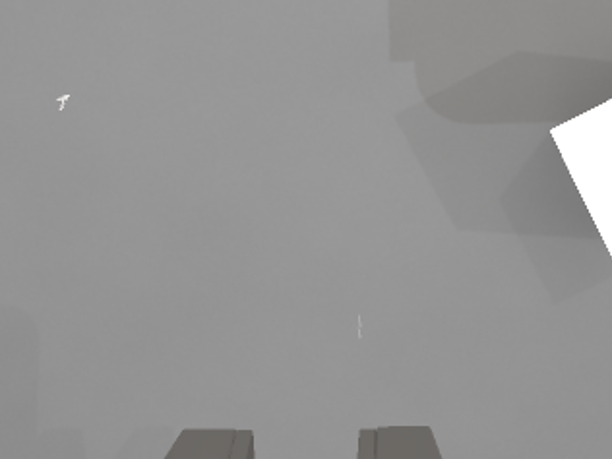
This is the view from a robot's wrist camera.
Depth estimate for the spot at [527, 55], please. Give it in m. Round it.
About 0.21 metres.

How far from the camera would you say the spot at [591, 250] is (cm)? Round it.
About 22 centimetres.

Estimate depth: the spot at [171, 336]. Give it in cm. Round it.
About 23 centimetres.

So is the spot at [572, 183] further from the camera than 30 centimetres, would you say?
No.

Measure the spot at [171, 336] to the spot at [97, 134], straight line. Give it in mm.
About 41 millimetres.

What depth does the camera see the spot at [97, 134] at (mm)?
About 221 millimetres.

